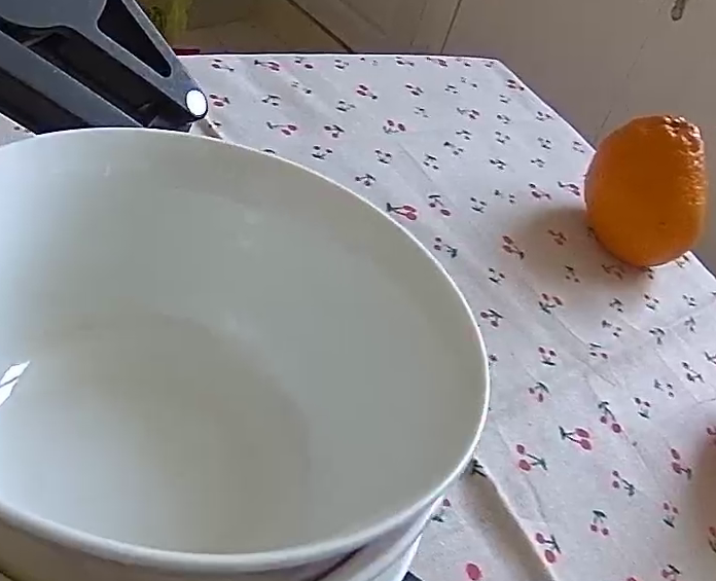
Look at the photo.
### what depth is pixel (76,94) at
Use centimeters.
17.3 centimeters.

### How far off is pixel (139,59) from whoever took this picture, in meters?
0.195 meters.

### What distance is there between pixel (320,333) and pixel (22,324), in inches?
2.3 inches.

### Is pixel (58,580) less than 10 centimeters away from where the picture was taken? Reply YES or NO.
YES.

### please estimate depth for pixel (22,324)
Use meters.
0.136 meters.

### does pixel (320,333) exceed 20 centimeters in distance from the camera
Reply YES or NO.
NO.

